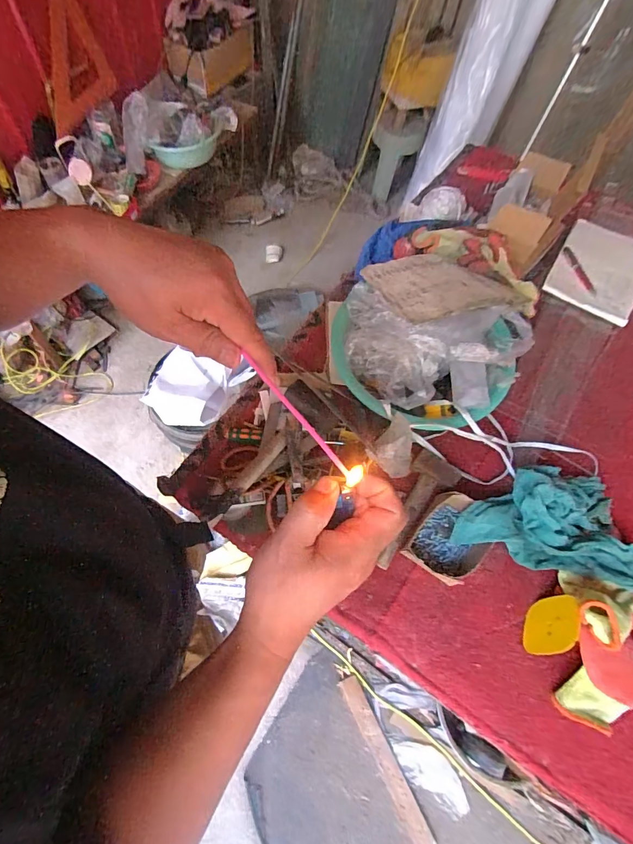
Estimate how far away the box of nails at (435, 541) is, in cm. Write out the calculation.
Opposite edges: (473, 500), (425, 571)
True size ≈ 14.0 cm
Apparent size = √((473 - 425)² + (571 - 500)²) = 86 px
Focal length ≈ 390 px
Depth = focal length · true size / apparent size = 390 · 14.0 / 86 = 63.5 cm
